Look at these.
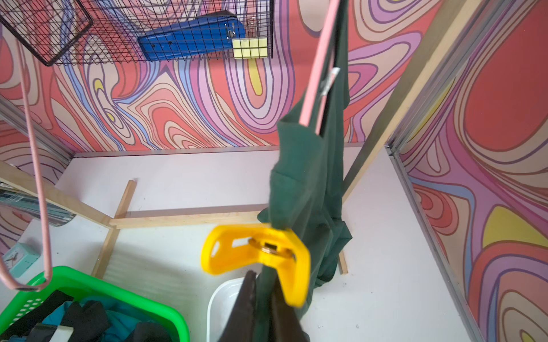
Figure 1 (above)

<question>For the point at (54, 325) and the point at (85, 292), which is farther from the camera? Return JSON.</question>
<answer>{"estimate": "point at (85, 292)"}</answer>
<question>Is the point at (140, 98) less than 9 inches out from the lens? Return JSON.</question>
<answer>{"estimate": false}</answer>
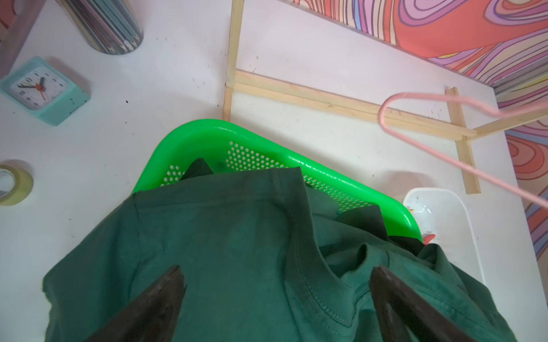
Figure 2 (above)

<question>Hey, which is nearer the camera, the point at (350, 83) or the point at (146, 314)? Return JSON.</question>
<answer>{"estimate": "point at (146, 314)"}</answer>
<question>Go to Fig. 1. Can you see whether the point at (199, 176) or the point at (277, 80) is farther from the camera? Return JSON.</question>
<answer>{"estimate": "point at (199, 176)"}</answer>
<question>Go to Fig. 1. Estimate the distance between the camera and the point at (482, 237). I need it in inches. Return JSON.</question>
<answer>{"estimate_in": 15.6}</answer>
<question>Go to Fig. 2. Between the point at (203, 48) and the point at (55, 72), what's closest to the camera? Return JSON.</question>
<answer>{"estimate": "point at (55, 72)"}</answer>
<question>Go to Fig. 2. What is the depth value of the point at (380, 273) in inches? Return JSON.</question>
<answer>{"estimate_in": 3.4}</answer>
